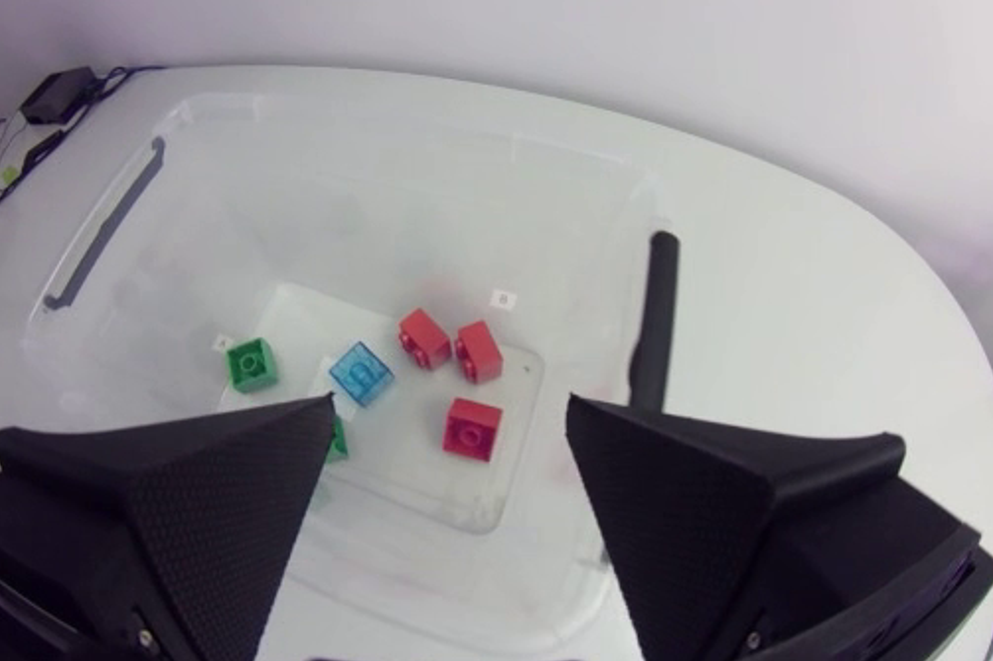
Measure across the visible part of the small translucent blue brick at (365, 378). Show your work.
Physical size ≈ 3.6 cm
Edges: (344, 357), (380, 393)
Size in pixels = √((380 − 344)² + (393 − 357)²) = 51 px
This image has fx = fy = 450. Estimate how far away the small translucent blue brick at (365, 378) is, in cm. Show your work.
Distance = focal length × physical size / size in pixels = 450 × 3.6 / 51 = 31.8 cm
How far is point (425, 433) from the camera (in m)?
0.298
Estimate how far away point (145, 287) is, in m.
0.232
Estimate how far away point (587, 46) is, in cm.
41.2
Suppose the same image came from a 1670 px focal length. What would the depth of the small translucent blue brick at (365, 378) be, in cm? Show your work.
Distance = focal length × physical size / size in pixels = 1670 × 3.6 / 51 = 117.9 cm
